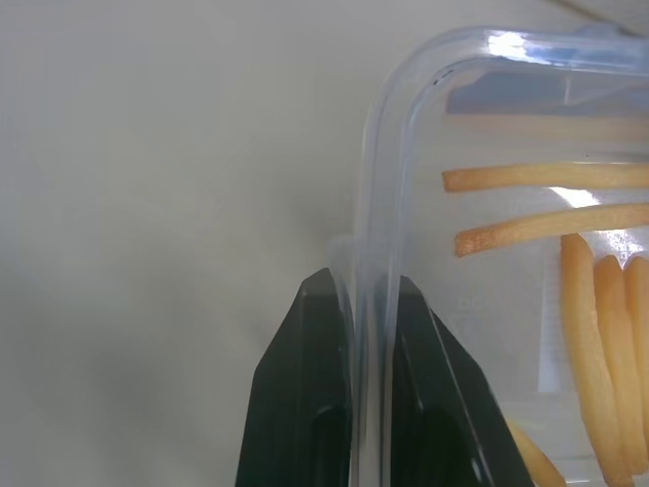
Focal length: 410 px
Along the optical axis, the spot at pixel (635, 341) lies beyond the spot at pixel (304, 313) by 4.3 centimeters.
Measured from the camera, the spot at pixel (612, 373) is 11.4 centimeters away.
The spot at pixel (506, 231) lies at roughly 11.7 centimeters from the camera.
